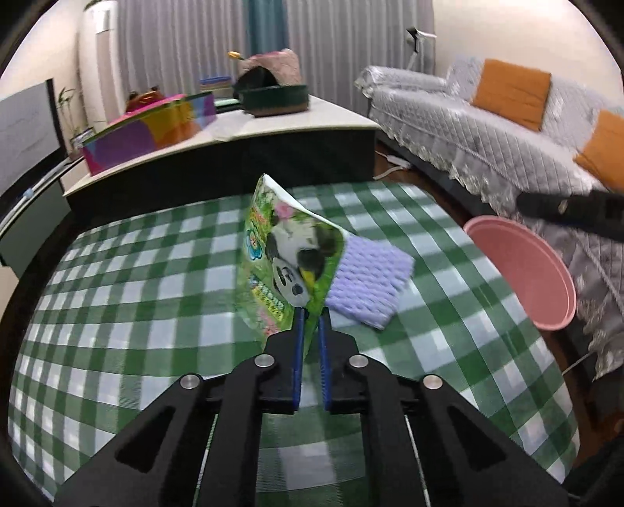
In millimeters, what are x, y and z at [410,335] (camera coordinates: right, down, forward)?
(82, 67, 181)

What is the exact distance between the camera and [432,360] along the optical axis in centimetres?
16.1

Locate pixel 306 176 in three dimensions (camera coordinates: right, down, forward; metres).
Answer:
(-0.009, -0.119, 0.355)

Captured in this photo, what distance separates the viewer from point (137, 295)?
0.719 ft

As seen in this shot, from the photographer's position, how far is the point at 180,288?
227 mm

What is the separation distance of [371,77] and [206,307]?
1781 millimetres

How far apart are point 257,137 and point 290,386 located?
1.042 ft

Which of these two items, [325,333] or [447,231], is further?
[447,231]

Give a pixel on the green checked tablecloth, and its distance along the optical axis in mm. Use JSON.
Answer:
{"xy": [136, 296], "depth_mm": 217}

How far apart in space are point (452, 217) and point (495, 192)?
0.853 feet

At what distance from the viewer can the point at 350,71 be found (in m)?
1.679

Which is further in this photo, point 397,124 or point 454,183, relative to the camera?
point 397,124

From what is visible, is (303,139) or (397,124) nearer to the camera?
(303,139)

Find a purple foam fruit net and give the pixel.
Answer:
(366, 280)

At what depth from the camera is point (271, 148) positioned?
0.315m

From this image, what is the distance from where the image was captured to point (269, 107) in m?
0.387

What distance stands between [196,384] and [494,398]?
0.678ft

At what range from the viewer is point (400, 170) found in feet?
3.921

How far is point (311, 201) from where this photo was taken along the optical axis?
345mm
